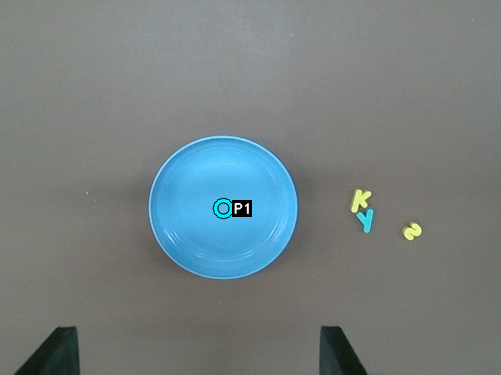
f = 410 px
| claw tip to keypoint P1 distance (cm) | 40 |
